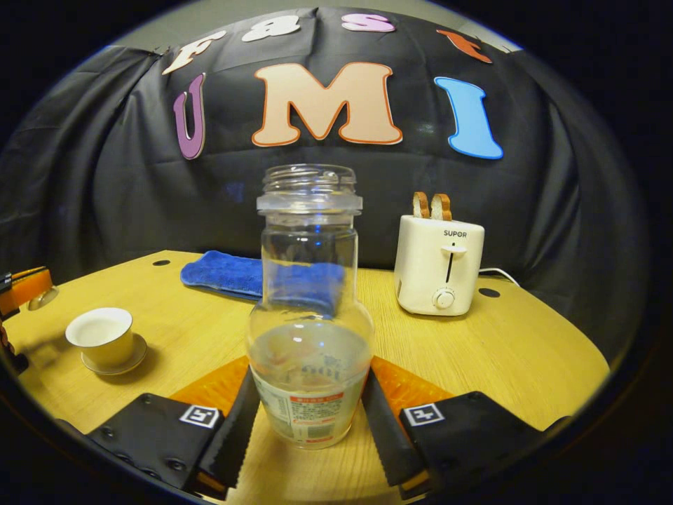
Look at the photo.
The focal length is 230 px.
Tell me the distance from the camera to the point at (137,334). In meters, please. Round it.
Answer: roughly 0.17 m
Tell me the distance from the camera to the point at (240,379). In meters, please. Round it.
Answer: roughly 0.09 m
Tell me the distance from the camera to the point at (450,402). In meters, please. Round it.
Answer: roughly 0.07 m
Tell me the distance from the camera to the point at (284,334). In meters, please. Round it.
Answer: roughly 0.08 m
Tell me the distance from the camera to the point at (430,305). In meters, please. Round it.
Answer: roughly 0.31 m
